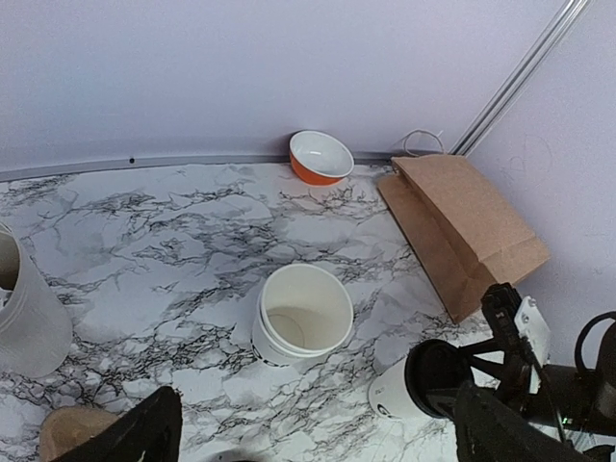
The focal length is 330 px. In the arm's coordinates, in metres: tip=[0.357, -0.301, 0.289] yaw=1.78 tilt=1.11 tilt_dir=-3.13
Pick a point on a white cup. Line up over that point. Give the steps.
White cup: at (304, 313)
Going straight down, the gripper lands at: (223, 431)
Offset right in the image ≈ 0.075 m
Offset up in the image ≈ 0.138 m
Image right, in the arm's axes = (cos(yaw), sin(yaw)) = (cos(1.78), sin(1.78)) = (-0.208, 0.978)
Image up, in the arm's axes = (-sin(yaw), cos(yaw)) = (-0.978, -0.208)
Move = offset right * image right + offset up * image up = 0.075 * (-0.208, 0.978) + 0.138 * (-0.978, -0.208) = (-0.151, 0.045) m
Goal = tip + move = (0.357, -0.301) + (-0.151, 0.045) = (0.206, -0.256) m
Distance to move = sqrt((-0.151)^2 + 0.045^2) = 0.158 m
Lined up to begin with (within 0.02 m)? 0.158 >= 0.02, so no
